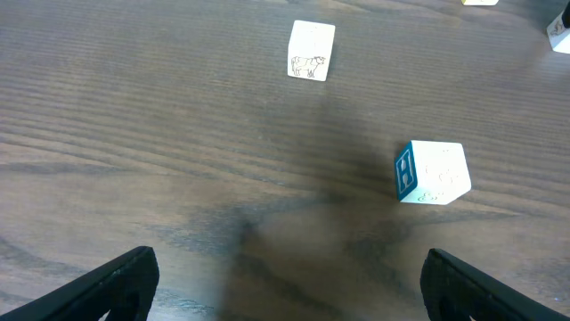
Cutting a strip off one side of this photo to lose the cow drawing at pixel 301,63 but keep the cube at pixel 430,164, which side should I cut, left or right?
1. right 2. left
2
Reading the photo left to right like a line of English text, do you come to the cube at pixel 430,164 before or after the photo's centre?
1. after 2. before
1
